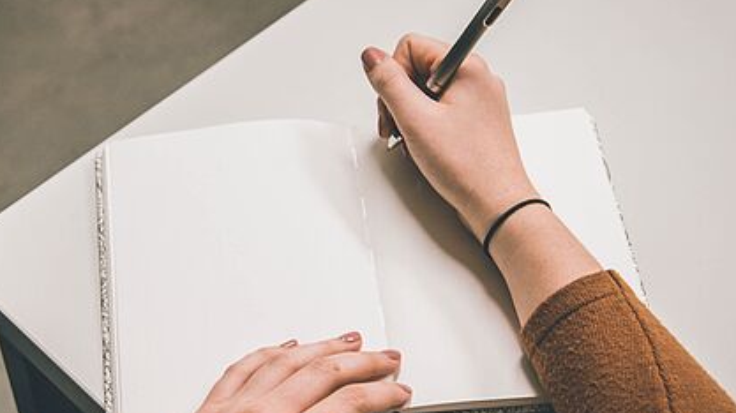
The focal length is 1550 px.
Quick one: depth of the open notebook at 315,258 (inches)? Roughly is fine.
~34 inches
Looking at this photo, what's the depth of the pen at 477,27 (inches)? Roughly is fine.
~34 inches
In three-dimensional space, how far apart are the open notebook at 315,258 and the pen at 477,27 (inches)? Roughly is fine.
~6 inches
